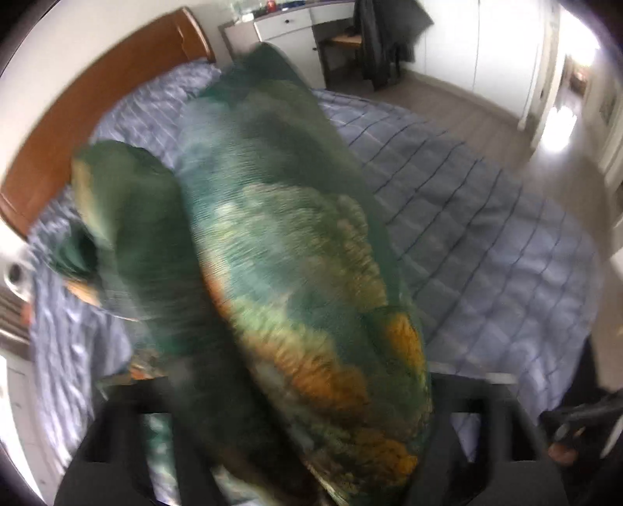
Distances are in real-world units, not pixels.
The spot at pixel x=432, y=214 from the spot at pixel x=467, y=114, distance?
~155cm
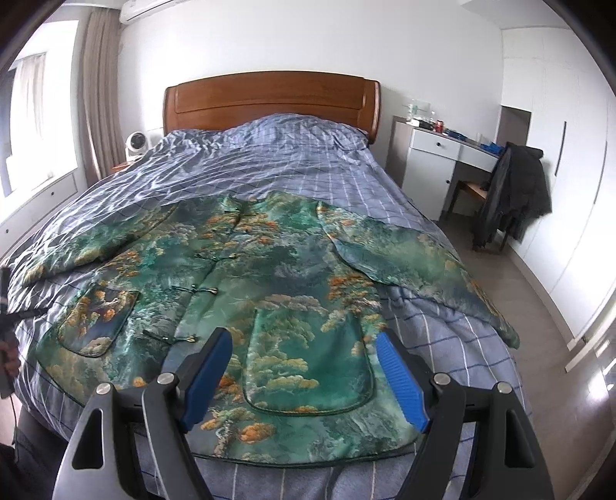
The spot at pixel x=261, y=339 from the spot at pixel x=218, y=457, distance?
~15cm
